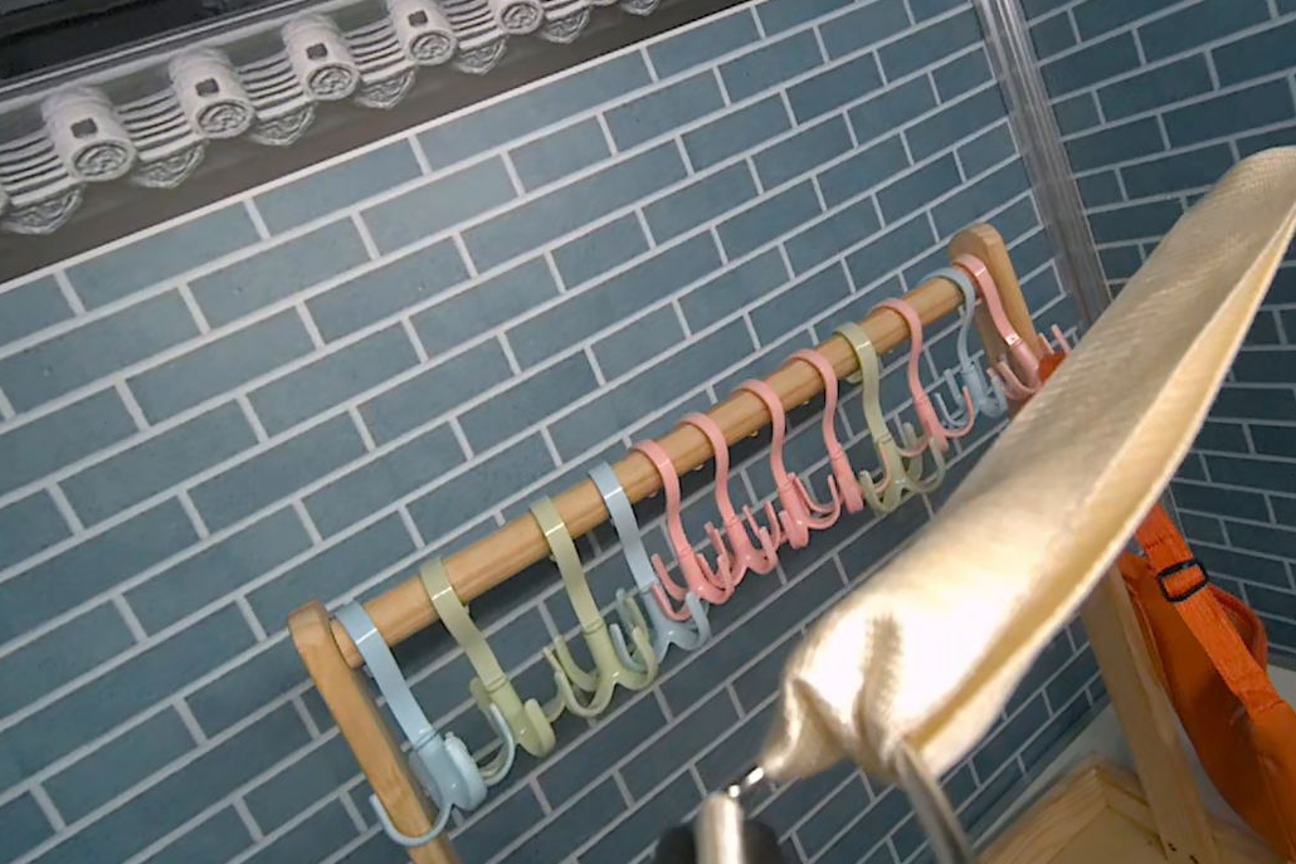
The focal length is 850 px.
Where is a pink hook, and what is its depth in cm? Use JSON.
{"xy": [787, 479], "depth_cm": 60.5}
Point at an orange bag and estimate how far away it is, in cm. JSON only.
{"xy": [1248, 736], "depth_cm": 60.3}
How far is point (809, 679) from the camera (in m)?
0.113
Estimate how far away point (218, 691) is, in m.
0.608
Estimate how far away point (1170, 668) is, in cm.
70.5
